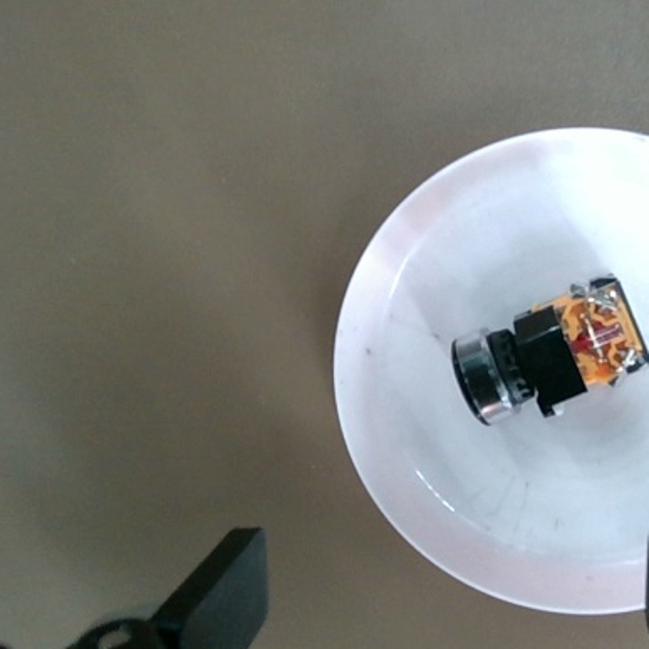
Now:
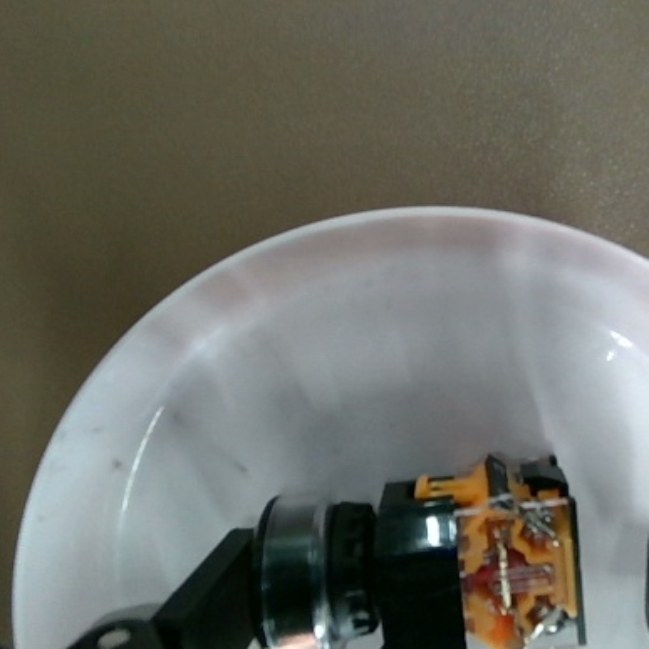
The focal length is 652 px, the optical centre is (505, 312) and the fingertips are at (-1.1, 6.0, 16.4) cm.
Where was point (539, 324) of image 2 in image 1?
[578, 196]
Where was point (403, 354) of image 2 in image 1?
[506, 240]
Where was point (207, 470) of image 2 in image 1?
[417, 343]
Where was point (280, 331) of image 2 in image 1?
[433, 249]
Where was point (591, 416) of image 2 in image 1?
[628, 242]
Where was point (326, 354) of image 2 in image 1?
[462, 254]
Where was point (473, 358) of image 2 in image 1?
[546, 230]
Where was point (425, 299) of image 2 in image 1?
[508, 203]
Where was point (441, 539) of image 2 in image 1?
[551, 326]
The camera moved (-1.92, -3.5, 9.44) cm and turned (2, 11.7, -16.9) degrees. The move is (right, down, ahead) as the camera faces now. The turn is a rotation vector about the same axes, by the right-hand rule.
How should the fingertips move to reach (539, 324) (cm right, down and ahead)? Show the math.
Same point in image 1: (578, 196)
Lens distortion: small
With the camera's turn undone = (578, 196) rotated by (-2, -11.7, 16.9) degrees = (473, 226)
Parallax in y = 226 − 324 = -98 px
Pixels from centre = 226 − 312 = -86 px
Depth = (focal length × move down − pixels from centre × move ahead) / parallax = (652 × (-3.5) − (-86) × 9.44) / (-98) = (-2282 − (-811.84)) / (-98) = -1470.16 / (-98) = 15.0 cm
Right of the camera = (x − centre x) × depth / focal length = (539 − 505) × 15.0 / 652 = 0.8 cm
Down from the camera = (y − centre y) × depth / focal length = (324 − 312) × 15.0 / 652 = 0.3 cm
Offset = (right, down, depth) − fingertips = (0.8, 0.3, 15.0) − (-1.1, 6.0, 16.4) = (1.9, -5.7, -1.4) cm
Between the fingers? no
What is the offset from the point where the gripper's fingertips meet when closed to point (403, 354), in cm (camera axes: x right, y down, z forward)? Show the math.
Same point in image 1: (506, 240)
Lens distortion: small
With the camera's turn undone = (506, 240) rotated by (-2, -11.7, 16.9) degrees = (391, 245)
Parallax in y = 245 − 354 = -109 px
Pixels from centre = 245 − 312 = -67 px
Depth = (focal length × move down − pixels from centre × move ahead) / parallax = (652 × (-3.5) − (-67) × 9.44) / (-109) = (-2282 − (-632.48)) / (-109) = -1649.52 / (-109) = 15.1 cm
Right of the camera = (x − centre x) × depth / focal length = (403 − 505) × 15.1 / 652 = -2.4 cm
Down from the camera = (y − centre y) × depth / focal length = (354 − 312) × 15.1 / 652 = 1.0 cm
Offset = (right, down, depth) − fingertips = (-2.4, 1.0, 15.1) − (-1.1, 6.0, 16.4) = (-1.3, -5.0, -1.3) cm
Between the fingers? no
